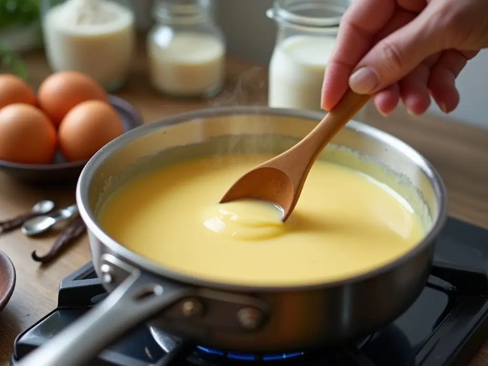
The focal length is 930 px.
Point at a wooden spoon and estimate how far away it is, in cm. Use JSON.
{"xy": [295, 161], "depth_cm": 60.1}
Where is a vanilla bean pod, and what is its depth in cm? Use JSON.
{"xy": [62, 240], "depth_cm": 65.6}
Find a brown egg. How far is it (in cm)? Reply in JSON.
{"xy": [67, 93], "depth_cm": 76.2}
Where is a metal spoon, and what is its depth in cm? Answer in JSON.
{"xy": [47, 220], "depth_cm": 67.7}
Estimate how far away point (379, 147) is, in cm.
63.7
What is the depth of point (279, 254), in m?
0.572
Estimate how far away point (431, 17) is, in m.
0.582
